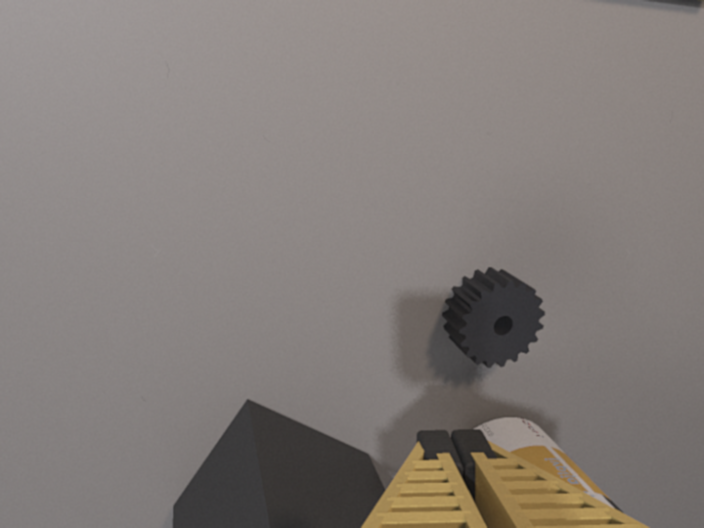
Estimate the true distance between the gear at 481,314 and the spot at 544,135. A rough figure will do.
4 in
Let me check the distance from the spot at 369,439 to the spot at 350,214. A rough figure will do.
5 in
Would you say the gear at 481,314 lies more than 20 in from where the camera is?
no
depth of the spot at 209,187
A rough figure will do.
9 in
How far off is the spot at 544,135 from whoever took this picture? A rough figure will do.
11 in
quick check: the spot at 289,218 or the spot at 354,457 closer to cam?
the spot at 289,218
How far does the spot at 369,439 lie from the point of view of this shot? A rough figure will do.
12 in
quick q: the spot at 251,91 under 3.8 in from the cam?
no
